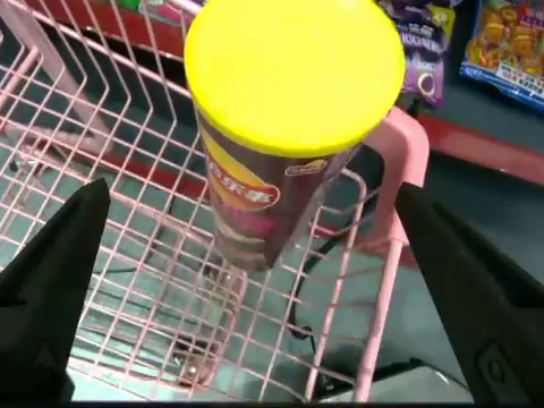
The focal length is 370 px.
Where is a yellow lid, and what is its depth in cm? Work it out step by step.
Position in the image: (294, 61)
Edges: (187, 78), (401, 78)
Span in the image = 401 - 187 = 214 px
Physical span: about 6.9 cm
Depth = focal length * physical span / span in the image = 370 * 6.9 / 214 = 11.9 cm
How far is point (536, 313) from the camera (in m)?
0.077
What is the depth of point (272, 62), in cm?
11.9
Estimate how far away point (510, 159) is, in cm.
50.1
